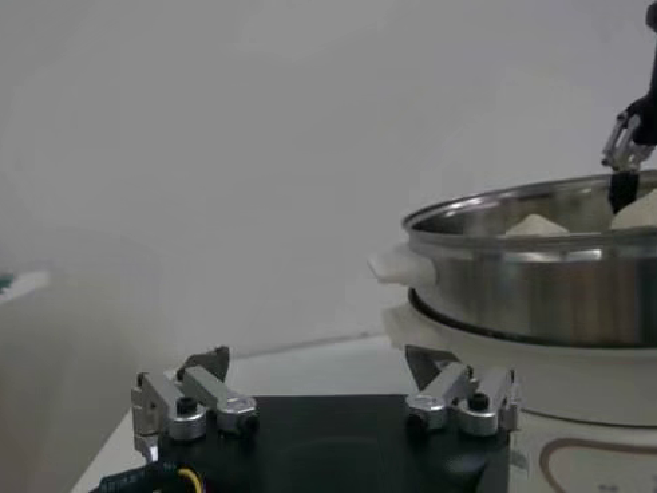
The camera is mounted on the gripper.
1. From the camera, how far is the spot at pixel (529, 430)?
0.317 meters
2. From where this photo was taken, how far away is the spot at pixel (473, 267)?
0.316 meters
3. distance from the spot at pixel (473, 267) to the spot at pixel (562, 391)?
0.099 meters
